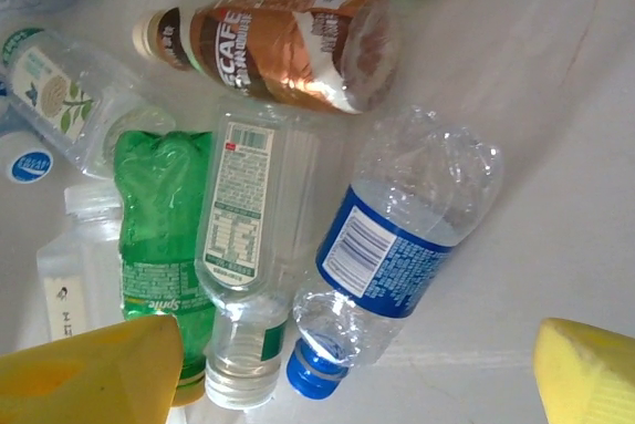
[request] Looking at this photo, what's the depth of the crumpled blue-label bottle located at [399, 239]? Report lengths in inches.
[reply] 7.1
[request] How far to the side of the end effector does the crumpled blue-label bottle located at [399, 239] lie? Report lengths in inches.
[reply] right: 0.7
